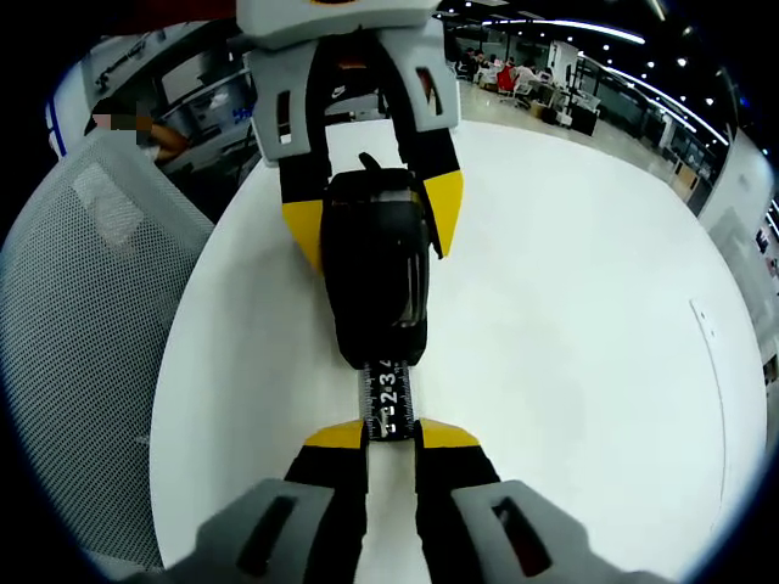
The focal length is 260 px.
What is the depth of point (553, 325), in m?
0.155
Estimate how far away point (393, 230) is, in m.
0.094
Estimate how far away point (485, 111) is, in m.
2.741
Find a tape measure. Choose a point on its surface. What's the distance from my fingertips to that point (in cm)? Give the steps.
Where the fingertips would meet: pixel (401, 418), depth: about 12.5 cm
Tape measure: pixel (387, 413), depth: about 11.2 cm
Forward = object depth - fingertip depth = 11.2 - 12.5 = -1.3 cm
Right of the fingertips: about -0.7 cm
Down from the fingertips: about -0.9 cm
Straight-line distance = sqrt(forward^2 + right^2 + down^2) = sqrt((-1.3)^2 + (-0.7)^2 + (-0.9)^2) = 1.7 cm
